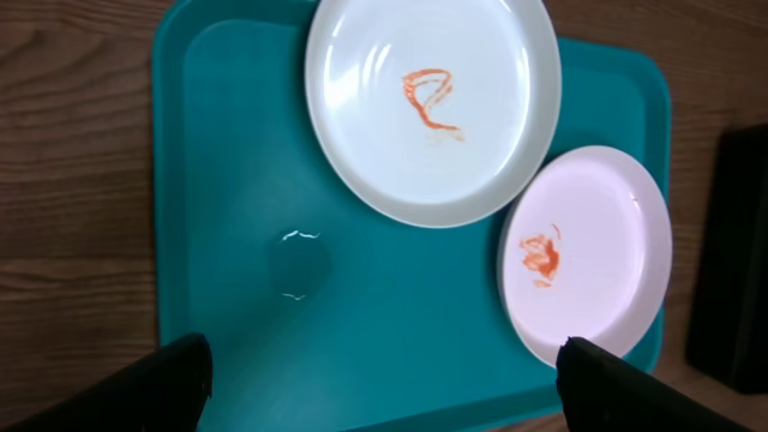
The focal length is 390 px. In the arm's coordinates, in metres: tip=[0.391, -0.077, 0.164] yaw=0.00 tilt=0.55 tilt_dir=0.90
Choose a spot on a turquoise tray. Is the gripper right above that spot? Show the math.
Turquoise tray: at (241, 144)
Spot straight below the gripper: (290, 258)
Error right in the image ≈ -0.030 m
Error up in the image ≈ 0.071 m
Image right, in the arm's axes = (cos(yaw), sin(yaw)) = (cos(0.00), sin(0.00)) = (1.000, 0.000)
Image up, in the arm's axes = (-sin(yaw), cos(yaw)) = (0.000, 1.000)
Move = error right · image right + error up · image up = -0.030 · (1.000, 0.000) + 0.071 · (0.000, 1.000) = (-0.030, 0.071) m
Goal = tip + move = (0.391, -0.077) + (-0.030, 0.071) = (0.361, -0.006) m
Length of the move = √((-0.030)² + 0.071²) = 0.077 m
Lined up (within 0.02 m)? 0.077 ≥ 0.02, so no
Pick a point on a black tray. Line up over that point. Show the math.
Black tray: at (738, 264)
Spot straight below the gripper: (290, 258)
Error right in the image ≈ 0.413 m
Error up in the image ≈ -0.017 m
Image right, in the arm's axes = (cos(yaw), sin(yaw)) = (cos(0.00), sin(0.00)) = (1.000, 0.000)
Image up, in the arm's axes = (-sin(yaw), cos(yaw)) = (0.000, 1.000)
Move = error right · image right + error up · image up = 0.413 · (1.000, 0.000) + (-0.017) · (0.000, 1.000) = (0.413, -0.017) m
Goal = tip + move = (0.391, -0.077) + (0.413, -0.017) = (0.804, -0.094) m
Length of the move = √(0.413² + (-0.017)²) = 0.413 m
Lined up before moving (within 0.02 m)? 0.413 ≥ 0.02, so no
